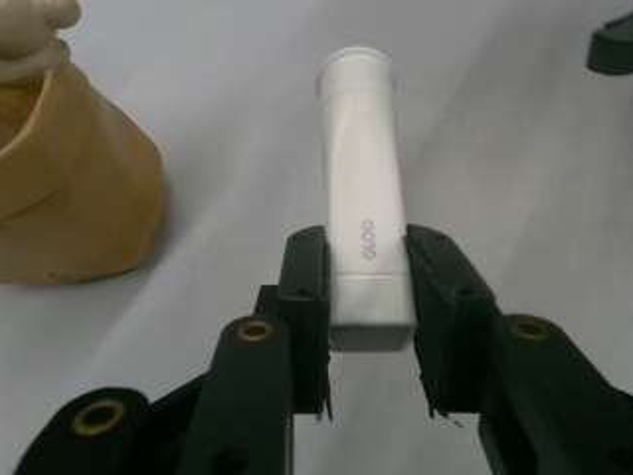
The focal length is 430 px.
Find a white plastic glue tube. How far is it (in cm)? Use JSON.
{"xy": [370, 295], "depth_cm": 8.0}
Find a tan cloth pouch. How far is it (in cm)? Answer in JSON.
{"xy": [32, 189], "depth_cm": 12.3}
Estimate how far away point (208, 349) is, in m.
0.166
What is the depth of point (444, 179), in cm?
19.6
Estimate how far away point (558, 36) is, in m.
0.232
